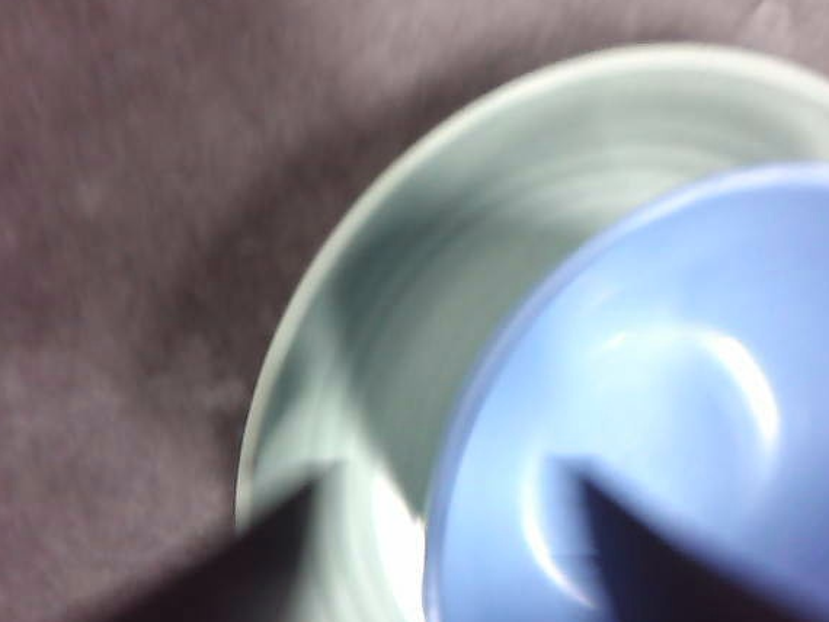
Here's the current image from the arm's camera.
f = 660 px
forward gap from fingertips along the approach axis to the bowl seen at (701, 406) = 5.2 centimetres.
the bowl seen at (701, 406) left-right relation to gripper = Right.
